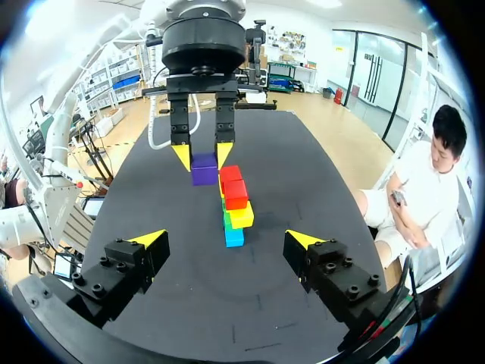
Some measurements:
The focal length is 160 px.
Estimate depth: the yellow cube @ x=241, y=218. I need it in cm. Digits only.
22.1

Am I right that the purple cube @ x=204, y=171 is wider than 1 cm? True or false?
True

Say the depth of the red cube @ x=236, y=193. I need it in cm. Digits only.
21.4

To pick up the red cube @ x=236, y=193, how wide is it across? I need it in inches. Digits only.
1.2

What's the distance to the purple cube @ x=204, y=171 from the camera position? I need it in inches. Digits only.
7.4

